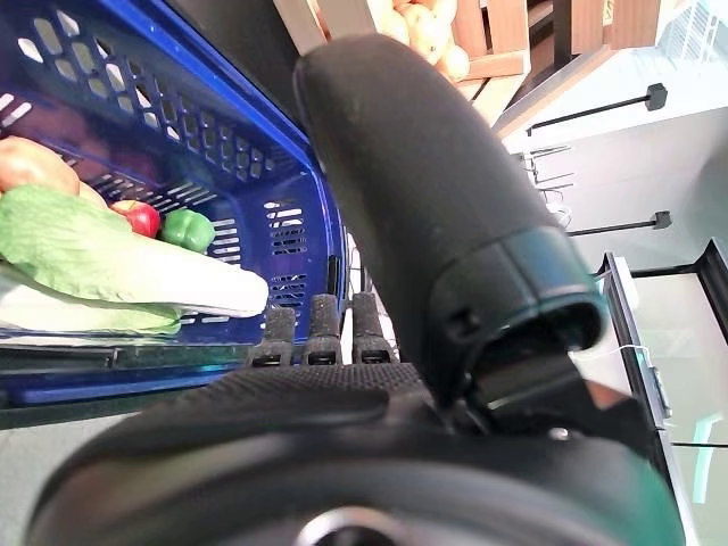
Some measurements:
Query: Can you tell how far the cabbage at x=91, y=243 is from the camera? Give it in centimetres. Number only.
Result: 36.4
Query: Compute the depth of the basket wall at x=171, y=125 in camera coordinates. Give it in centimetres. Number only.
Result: 38.5
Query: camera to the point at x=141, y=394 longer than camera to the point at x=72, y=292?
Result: no
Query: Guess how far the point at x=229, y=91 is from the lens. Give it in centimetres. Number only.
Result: 36.2
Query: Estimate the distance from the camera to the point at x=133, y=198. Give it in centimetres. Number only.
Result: 49.8
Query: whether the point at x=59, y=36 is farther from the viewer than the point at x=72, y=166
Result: no
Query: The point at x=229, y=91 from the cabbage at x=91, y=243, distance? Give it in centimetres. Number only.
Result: 21.5
